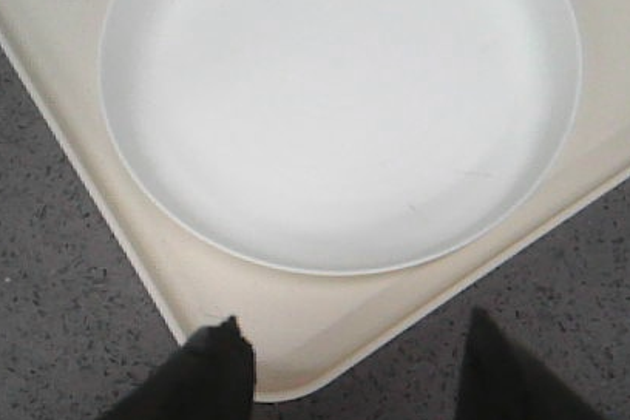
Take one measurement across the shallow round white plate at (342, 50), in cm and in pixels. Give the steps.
Physical size ≈ 18.4 cm
Edge pixels: (101, 73), (579, 73)
Size in the image = 579 − 101 = 478 px
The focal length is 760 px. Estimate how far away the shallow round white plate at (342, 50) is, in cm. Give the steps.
Distance from the camera = focal length × physical size ÷ size in the image = 760 × 18.4 ÷ 478 = 29.3 cm
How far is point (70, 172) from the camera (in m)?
0.295
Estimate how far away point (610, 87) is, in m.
0.307
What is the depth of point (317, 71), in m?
0.309
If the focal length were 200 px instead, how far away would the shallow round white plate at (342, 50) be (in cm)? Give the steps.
Distance from the camera = focal length × physical size ÷ size in the image = 200 × 18.4 ÷ 478 = 7.7 cm
